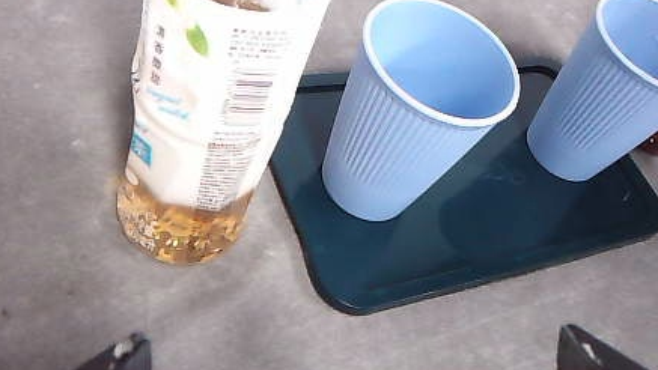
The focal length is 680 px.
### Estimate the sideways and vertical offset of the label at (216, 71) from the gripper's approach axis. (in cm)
4.8 to the left, 2.7 up

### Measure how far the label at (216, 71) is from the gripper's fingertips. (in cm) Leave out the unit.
13.6

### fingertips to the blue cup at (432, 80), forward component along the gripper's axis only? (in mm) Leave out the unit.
270

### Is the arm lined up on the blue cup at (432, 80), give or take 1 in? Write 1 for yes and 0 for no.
0

